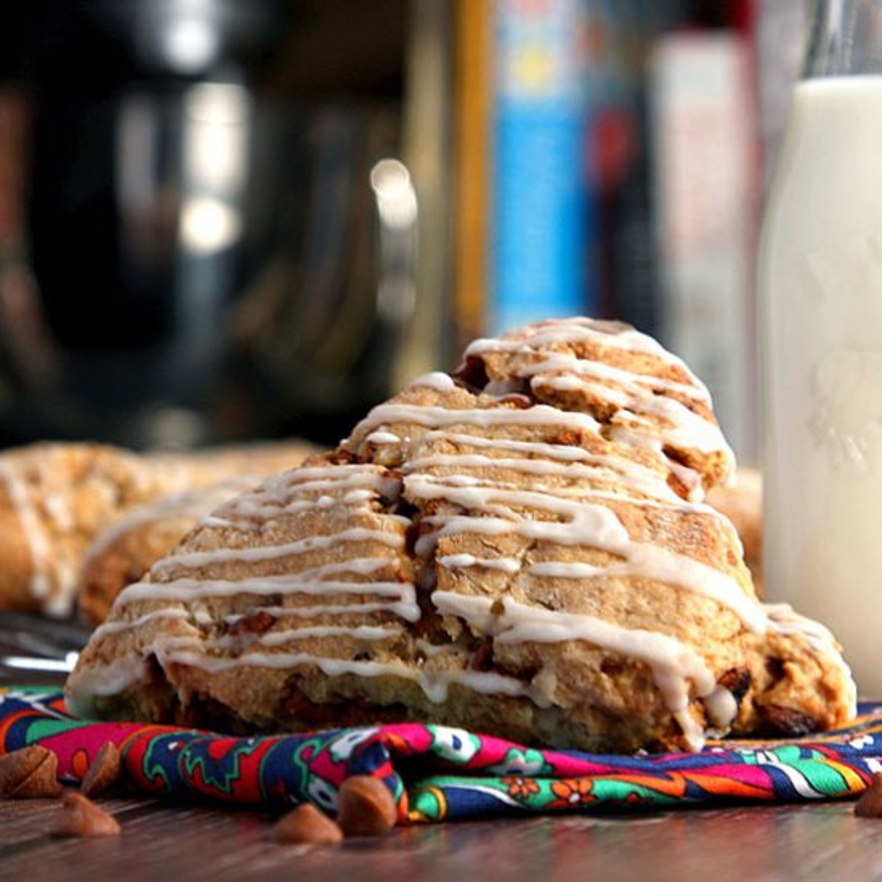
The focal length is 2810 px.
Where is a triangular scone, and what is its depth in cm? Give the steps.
Pixel: (485, 570)
Edges: (100, 627), (735, 544)
Span in pixels = √((735 − 100)² + (627 − 544)²) = 640 px
Actual span ≈ 9.2 cm
Distance from the camera = focal length × actual span ÷ span in pixels = 2810 × 9.2 ÷ 640 = 40.4 cm
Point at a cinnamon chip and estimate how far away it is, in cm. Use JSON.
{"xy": [84, 818], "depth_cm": 36.1}
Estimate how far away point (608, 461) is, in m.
0.41
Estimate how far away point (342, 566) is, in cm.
40.1
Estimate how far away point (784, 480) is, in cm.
48.0
